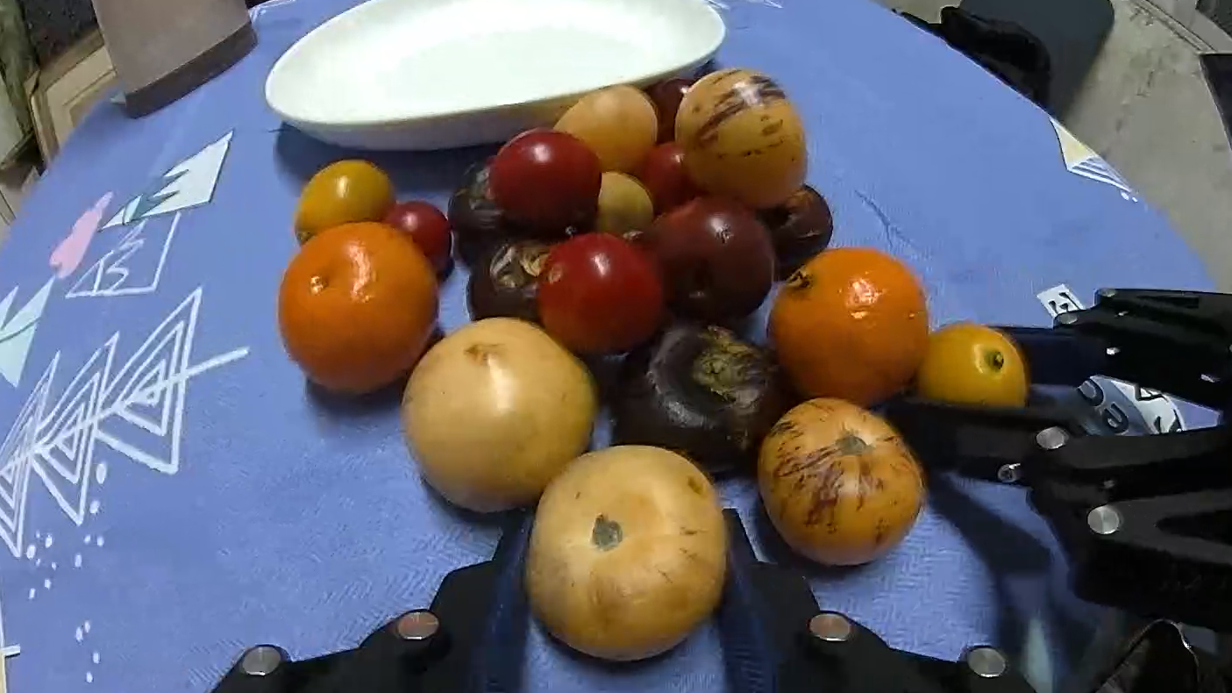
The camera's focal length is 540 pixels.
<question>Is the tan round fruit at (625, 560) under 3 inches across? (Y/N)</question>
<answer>Y</answer>
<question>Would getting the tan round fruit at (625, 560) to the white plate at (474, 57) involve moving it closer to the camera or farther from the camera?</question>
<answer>farther</answer>
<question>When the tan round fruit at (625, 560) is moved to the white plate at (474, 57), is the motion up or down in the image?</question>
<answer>up</answer>
